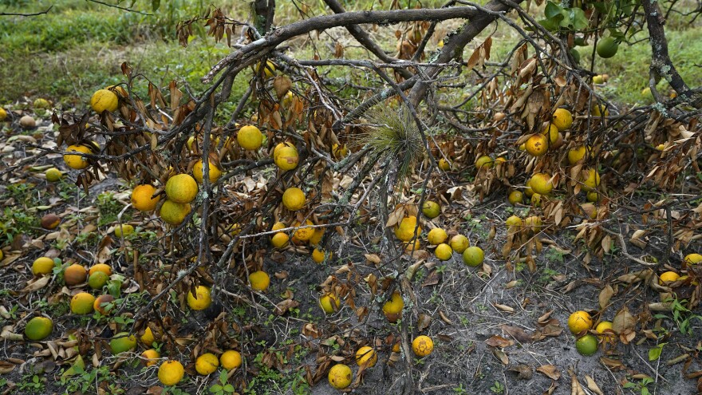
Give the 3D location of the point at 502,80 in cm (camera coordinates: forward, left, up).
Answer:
(484, -134, 104)

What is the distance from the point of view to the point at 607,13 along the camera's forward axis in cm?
277

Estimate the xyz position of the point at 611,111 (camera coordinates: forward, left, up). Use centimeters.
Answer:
(406, -193, 64)

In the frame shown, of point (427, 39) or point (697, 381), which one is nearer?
point (697, 381)

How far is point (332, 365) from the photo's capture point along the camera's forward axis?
263 centimetres

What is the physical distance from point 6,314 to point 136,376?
93 cm

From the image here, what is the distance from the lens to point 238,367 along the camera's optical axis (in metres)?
2.69

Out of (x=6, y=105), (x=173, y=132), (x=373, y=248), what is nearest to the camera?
(x=173, y=132)

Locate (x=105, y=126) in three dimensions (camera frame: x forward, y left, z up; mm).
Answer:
(2225, 997, 288)

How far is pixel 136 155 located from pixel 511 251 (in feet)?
6.73

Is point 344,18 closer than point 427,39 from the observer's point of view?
Yes

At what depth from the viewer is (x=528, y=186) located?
3.26 meters

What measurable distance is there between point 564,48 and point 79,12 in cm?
725

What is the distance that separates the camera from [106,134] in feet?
6.91

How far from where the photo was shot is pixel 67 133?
2.10m

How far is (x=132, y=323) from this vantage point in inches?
115

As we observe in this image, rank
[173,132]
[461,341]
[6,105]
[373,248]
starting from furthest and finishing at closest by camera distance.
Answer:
1. [6,105]
2. [373,248]
3. [461,341]
4. [173,132]

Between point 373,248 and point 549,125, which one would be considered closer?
point 549,125

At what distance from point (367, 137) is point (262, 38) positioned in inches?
25.7

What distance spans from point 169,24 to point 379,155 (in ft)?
15.2

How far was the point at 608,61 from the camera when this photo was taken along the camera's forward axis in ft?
17.9

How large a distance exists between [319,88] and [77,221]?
2198 millimetres

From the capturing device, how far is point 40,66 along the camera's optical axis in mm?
5629
